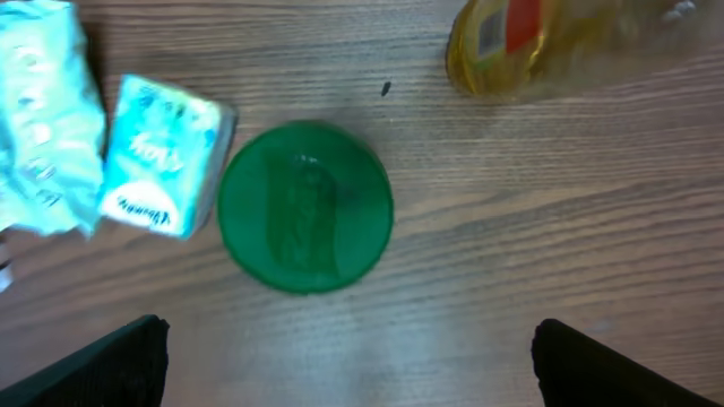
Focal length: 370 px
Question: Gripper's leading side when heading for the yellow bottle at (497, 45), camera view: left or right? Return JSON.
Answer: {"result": "right"}

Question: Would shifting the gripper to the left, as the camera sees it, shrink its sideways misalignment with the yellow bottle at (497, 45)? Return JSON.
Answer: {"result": "no"}

